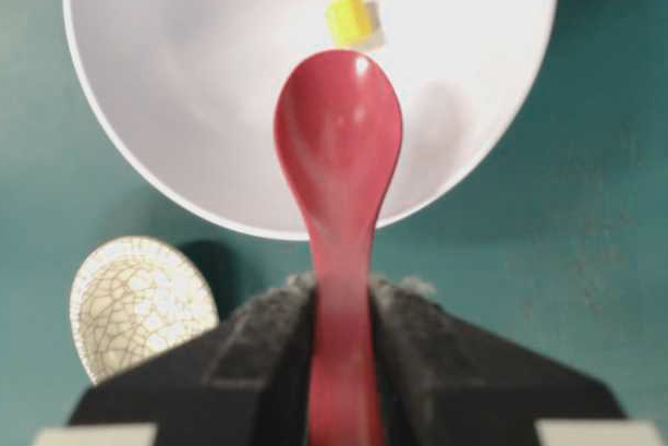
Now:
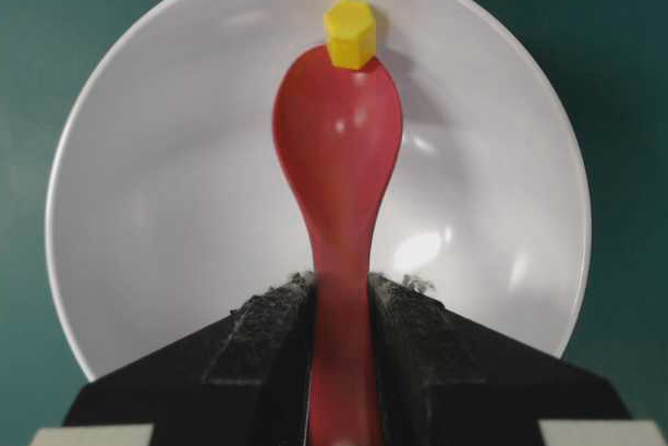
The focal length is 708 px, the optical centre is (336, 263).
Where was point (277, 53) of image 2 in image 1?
out of view
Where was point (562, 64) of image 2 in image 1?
out of view
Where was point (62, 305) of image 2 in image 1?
[78, 56]
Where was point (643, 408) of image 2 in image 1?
[625, 178]
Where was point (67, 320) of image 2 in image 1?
[83, 69]
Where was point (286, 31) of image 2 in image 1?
out of view
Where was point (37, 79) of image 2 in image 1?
out of view
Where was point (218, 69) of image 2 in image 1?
out of view
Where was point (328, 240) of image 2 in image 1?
moved
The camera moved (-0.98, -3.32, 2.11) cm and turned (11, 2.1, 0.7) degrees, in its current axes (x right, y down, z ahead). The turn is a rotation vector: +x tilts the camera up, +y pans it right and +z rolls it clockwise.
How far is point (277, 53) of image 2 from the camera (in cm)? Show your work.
In image 1: out of view, so can't triangulate
Depth by eye ≈ 22.8 cm
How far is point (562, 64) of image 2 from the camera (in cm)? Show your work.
In image 1: out of view, so can't triangulate
Depth by eye ≈ 25.5 cm
